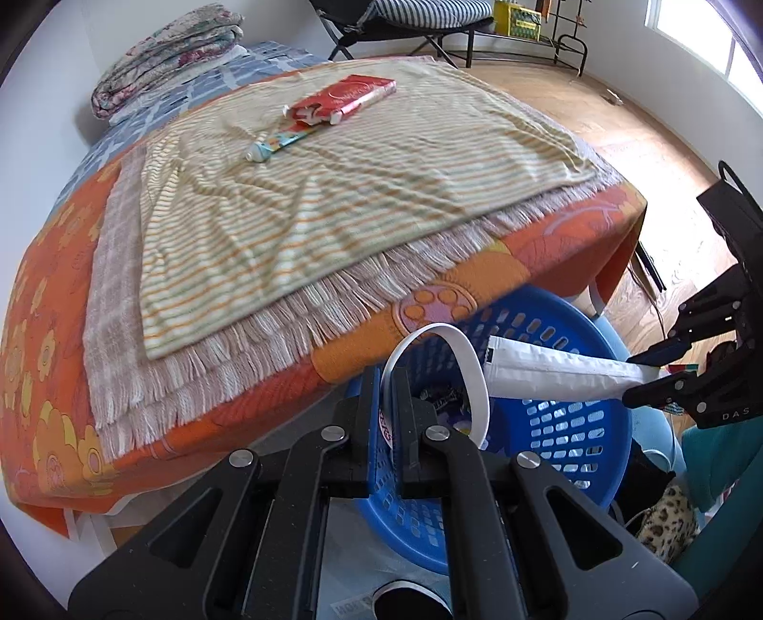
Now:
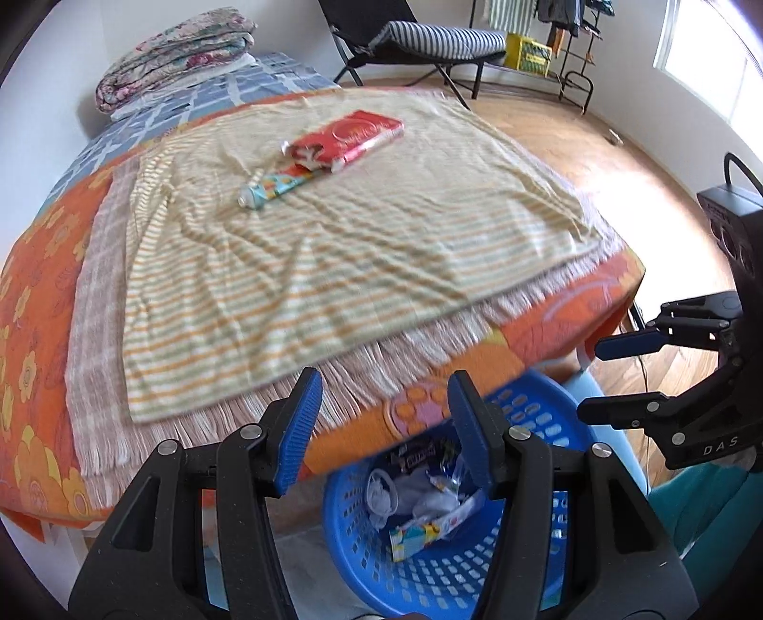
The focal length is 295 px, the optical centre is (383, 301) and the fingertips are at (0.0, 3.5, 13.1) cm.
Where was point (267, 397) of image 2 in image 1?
[279, 311]
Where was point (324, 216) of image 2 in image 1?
[327, 159]
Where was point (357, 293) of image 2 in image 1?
[361, 214]
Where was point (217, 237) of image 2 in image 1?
[228, 187]
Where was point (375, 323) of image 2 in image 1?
[379, 236]
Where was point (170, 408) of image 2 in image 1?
[185, 337]
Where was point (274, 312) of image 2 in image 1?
[284, 236]
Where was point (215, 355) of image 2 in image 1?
[229, 281]
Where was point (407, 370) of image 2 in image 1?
[412, 275]
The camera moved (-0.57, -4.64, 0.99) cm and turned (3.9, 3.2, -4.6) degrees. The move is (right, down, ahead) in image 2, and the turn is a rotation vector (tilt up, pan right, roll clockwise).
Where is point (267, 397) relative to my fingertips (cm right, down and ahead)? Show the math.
Match in image 1: (279, 311)
Lens distortion: too large to triangulate
Depth by eye ~ 16.5 cm
Right of the camera ~ -7.1 cm
Down from the camera ~ 5.9 cm
Offset = (right, down, depth) - fingertips = (-7.1, 5.9, 16.5) - (0.0, 3.5, 13.1) = (-7.1, 2.4, 3.4) cm
If I closed now, would that point be between the fingertips? no
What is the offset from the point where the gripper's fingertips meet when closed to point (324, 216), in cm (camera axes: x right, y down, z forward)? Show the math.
Match in image 1: (327, 159)
Lens distortion: too large to triangulate
Depth by eye ~ 24.8 cm
Right of the camera ~ -5.1 cm
Down from the camera ~ -7.5 cm
Offset = (right, down, depth) - fingertips = (-5.1, -7.5, 24.8) - (0.0, 3.5, 13.1) = (-5.1, -11.0, 11.7) cm
If I closed now, would that point be between the fingertips? no
